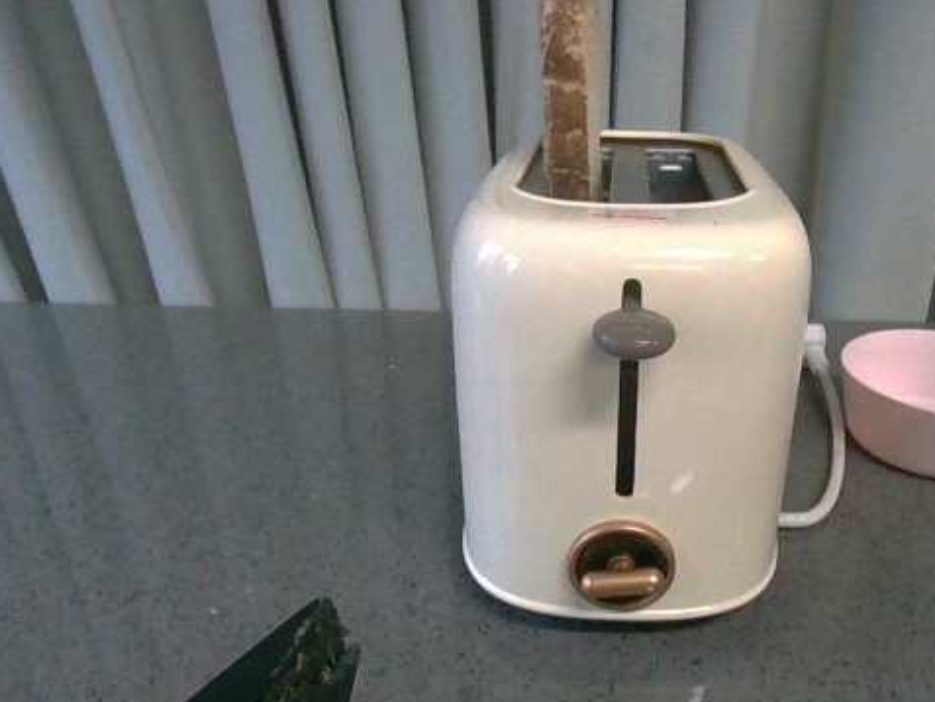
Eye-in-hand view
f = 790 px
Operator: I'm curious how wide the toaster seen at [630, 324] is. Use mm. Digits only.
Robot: 118
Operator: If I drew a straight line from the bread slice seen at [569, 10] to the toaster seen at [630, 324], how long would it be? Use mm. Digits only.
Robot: 144
